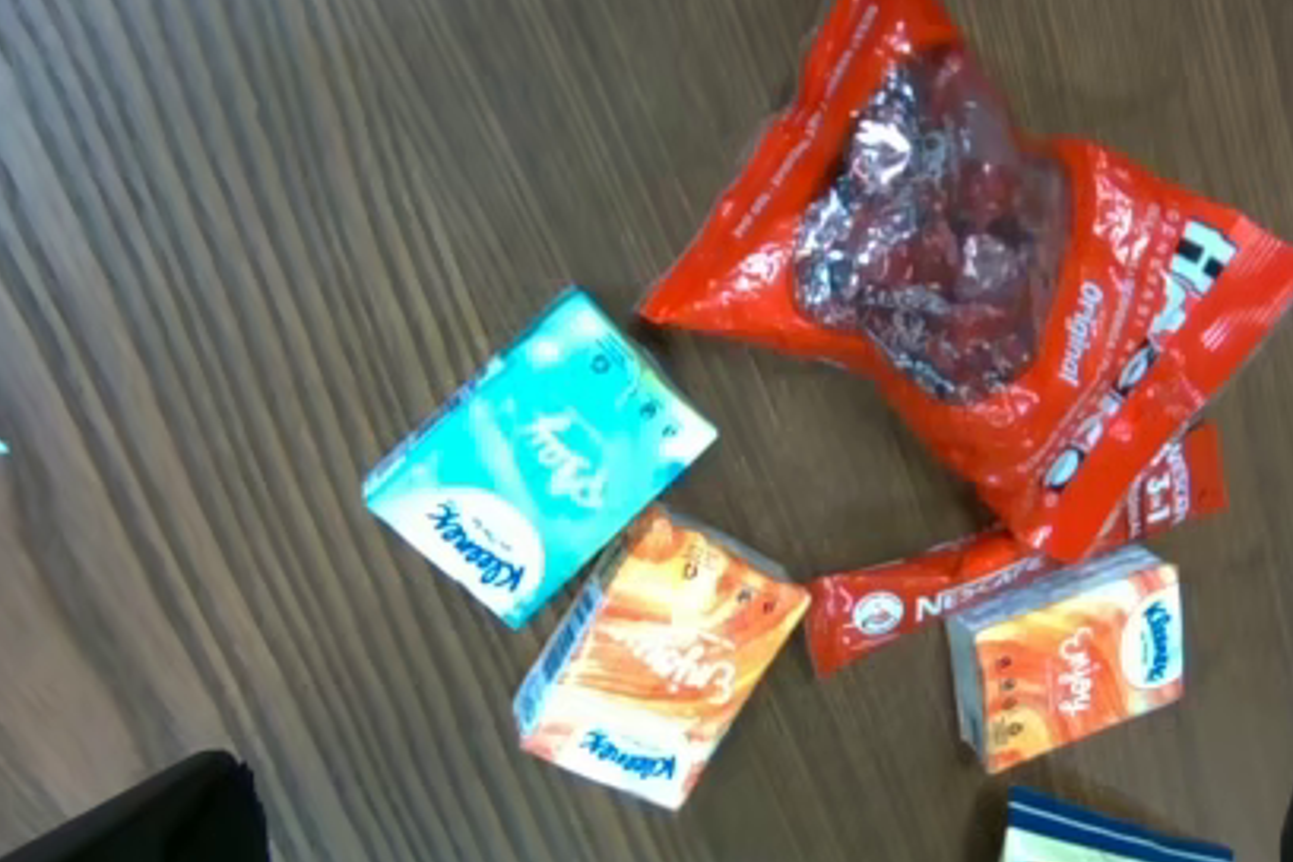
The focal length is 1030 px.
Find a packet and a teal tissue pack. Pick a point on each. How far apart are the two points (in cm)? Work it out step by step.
Packet: pixel (679, 622), depth ≈ 27.6 cm
Teal tissue pack: pixel (559, 442), depth ≈ 25.2 cm
Offset across the image ≈ 5.5 cm
Depth offset = 27.6 - 25.2 = 2.4 cm
Straight-line distance = sqrt(offset across the image^2 + depth offset^2) = sqrt(5.5^2 + 2.4^2) = 6.0 cm
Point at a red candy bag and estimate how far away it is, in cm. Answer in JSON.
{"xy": [952, 255], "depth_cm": 26.5}
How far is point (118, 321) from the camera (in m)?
0.24
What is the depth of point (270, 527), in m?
0.27
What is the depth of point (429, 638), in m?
0.28
